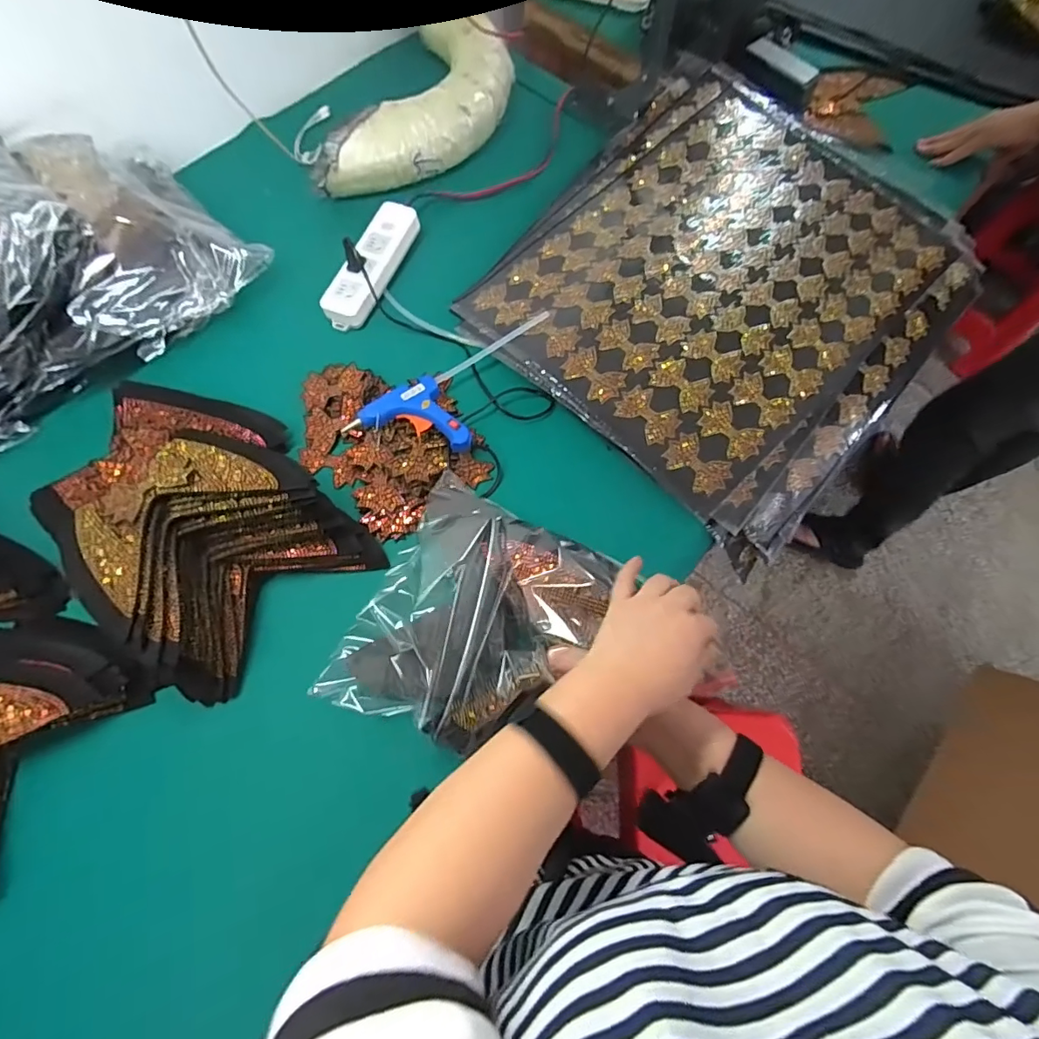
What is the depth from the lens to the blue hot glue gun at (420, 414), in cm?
59.7
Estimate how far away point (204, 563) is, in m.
0.470
